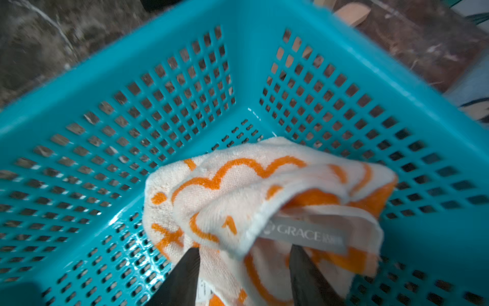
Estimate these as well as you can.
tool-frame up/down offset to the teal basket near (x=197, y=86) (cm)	up 7.2
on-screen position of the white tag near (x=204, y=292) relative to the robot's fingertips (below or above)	below
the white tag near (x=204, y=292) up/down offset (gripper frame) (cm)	down 7.4
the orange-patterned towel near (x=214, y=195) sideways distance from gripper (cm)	left 2.1
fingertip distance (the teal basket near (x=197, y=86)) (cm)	12.9
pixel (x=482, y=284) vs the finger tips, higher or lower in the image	lower
